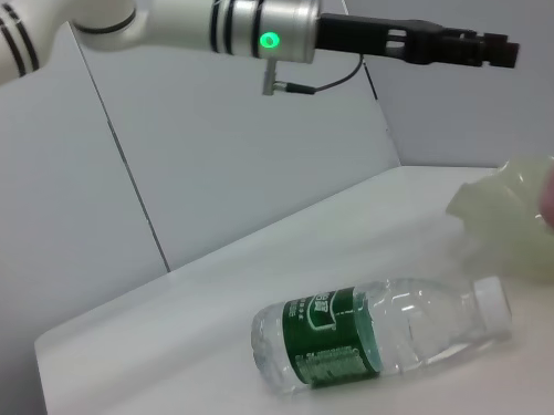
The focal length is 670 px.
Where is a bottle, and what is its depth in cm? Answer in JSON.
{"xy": [377, 335], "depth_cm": 46.7}
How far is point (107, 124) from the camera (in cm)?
93.8
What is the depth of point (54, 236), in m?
0.922
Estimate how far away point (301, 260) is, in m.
0.795
